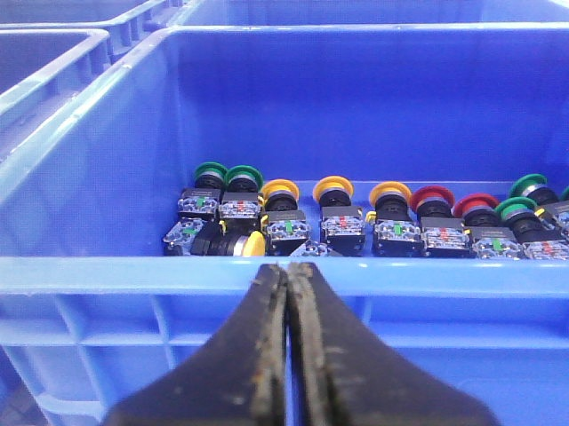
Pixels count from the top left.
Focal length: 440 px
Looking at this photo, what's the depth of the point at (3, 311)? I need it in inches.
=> about 6.2 in
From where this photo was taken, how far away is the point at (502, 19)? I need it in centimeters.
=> about 59.5 cm
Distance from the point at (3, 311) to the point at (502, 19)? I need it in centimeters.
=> about 65.0 cm
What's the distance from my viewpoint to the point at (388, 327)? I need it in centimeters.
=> about 16.0 cm
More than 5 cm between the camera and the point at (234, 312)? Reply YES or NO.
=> YES
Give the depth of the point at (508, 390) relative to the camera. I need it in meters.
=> about 0.182 m
